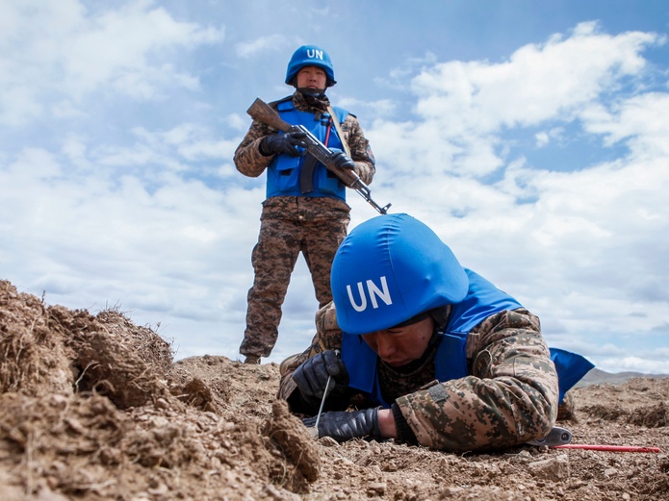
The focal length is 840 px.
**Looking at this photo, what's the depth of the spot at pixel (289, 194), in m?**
3.410 meters

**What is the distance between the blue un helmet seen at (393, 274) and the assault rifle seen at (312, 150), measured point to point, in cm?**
148.9 centimeters

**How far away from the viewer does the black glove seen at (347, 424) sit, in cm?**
194.6 centimeters

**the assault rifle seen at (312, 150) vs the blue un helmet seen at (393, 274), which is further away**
the assault rifle

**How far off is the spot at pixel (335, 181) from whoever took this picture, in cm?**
341.6 centimeters

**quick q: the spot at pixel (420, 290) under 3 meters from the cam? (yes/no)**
yes

